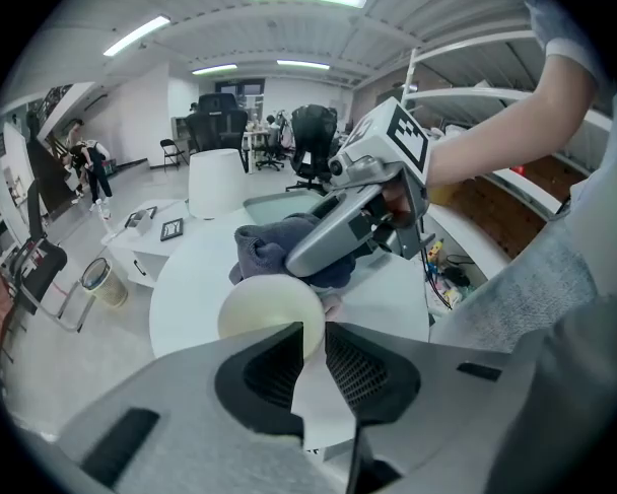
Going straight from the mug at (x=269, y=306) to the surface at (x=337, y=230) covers 3.3 inches.
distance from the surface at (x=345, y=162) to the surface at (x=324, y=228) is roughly 3.3 inches
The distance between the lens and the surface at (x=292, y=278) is 4.4 inches.
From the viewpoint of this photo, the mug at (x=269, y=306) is 4.8 inches away.
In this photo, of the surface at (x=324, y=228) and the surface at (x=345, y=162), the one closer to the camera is the surface at (x=324, y=228).
